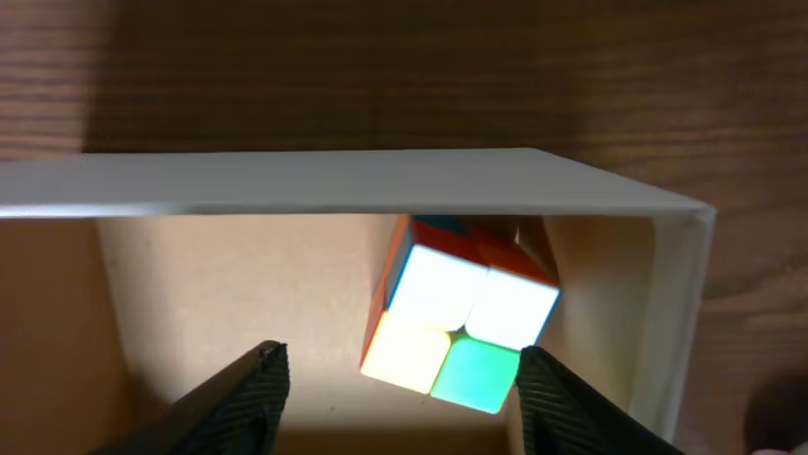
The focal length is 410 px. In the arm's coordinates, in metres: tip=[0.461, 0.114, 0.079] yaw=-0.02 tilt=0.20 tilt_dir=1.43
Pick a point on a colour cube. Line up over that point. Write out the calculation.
Colour cube: pixel (463, 297)
Where the gripper would land: (397, 317)
Gap right in the picture ≈ 0.020 m
Gap up in the picture ≈ 0.006 m
Picture right, in the arm's axes = (cos(yaw), sin(yaw)) = (cos(-0.02), sin(-0.02)) = (1.000, -0.020)
Picture up, in the arm's axes = (-sin(yaw), cos(yaw)) = (0.020, 1.000)
Move = gap right × picture right + gap up × picture up = 0.020 × (1.000, -0.020) + 0.006 × (0.020, 1.000) = (0.020, 0.006) m
Target = tip + move = (0.461, 0.114) + (0.020, 0.006) = (0.481, 0.120) m
Distance to move = √(0.020² + 0.006²) = 0.021 m
Lined up before moving (within 0.02 m)? 0.021 ≥ 0.02, so no
